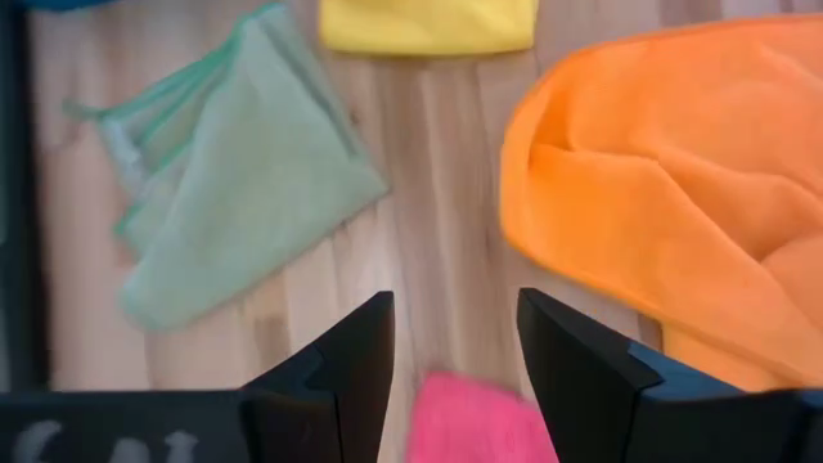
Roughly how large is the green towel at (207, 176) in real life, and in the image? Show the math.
Real size ≈ 22.6 cm
Opposite edges: (118, 232), (335, 97)
Apparent size = √((335 - 118)² + (232 - 97)²) = 256 px
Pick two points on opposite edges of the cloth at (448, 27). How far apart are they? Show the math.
Real size ≈ 16.1 cm
Opposite edges: (320, 27), (534, 27)
Apparent size = 534 - 320 = 214 px
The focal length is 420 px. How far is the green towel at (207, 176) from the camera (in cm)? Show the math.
Depth = focal length · real size / apparent size = 420 · 22.6 / 256 = 37.1 cm
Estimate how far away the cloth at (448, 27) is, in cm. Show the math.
Depth = focal length · real size / apparent size = 420 · 16.1 / 214 = 31.6 cm
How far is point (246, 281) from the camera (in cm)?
34.1
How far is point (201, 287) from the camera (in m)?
0.347
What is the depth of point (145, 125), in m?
0.363
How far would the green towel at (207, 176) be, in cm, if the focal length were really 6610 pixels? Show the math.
Depth = focal length · real size / apparent size = 6610 · 22.6 / 256 = 583.5 cm
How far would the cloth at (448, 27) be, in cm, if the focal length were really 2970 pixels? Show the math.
Depth = focal length · real size / apparent size = 2970 · 16.1 / 214 = 223.4 cm
